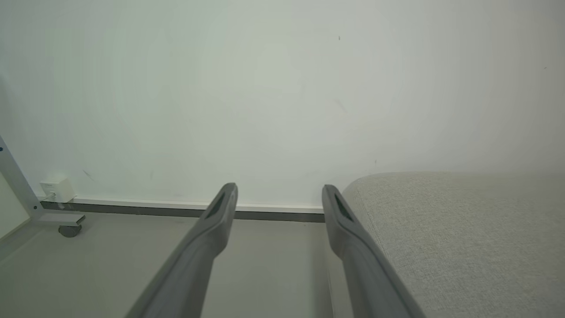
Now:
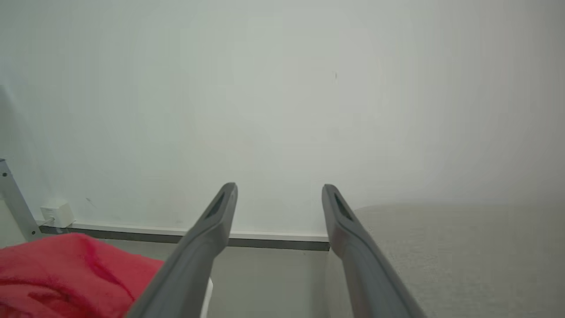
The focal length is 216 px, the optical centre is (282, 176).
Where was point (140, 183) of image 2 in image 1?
[138, 157]
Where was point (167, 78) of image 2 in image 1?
[161, 43]
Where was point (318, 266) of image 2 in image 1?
[318, 237]
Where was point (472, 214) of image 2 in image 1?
[476, 180]
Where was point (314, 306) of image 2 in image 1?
[314, 274]
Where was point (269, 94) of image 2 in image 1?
[268, 59]
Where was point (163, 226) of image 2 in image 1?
[165, 200]
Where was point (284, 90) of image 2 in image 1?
[284, 55]
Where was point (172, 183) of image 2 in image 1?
[171, 156]
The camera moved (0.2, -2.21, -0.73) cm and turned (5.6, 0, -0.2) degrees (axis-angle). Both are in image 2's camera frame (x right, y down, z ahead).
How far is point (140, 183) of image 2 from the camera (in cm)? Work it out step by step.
Match in image 1: (138, 157)
Lens distortion: small
With the camera's turn undone = (138, 157) rotated by (-5.6, 0, 0.2) degrees = (139, 178)
Parallax in y = 178 − 183 = -5 px, too small to triangulate
Depth by eye ≈ 73.5 cm
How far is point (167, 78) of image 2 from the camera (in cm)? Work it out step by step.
Match in image 1: (161, 43)
Lens distortion: small
With the camera's turn undone = (161, 43) rotated by (-5.6, 0, 0.2) degrees = (168, 70)
Parallax in y = 70 − 78 = -8 px, too small to triangulate
Depth by eye ≈ 59.2 cm
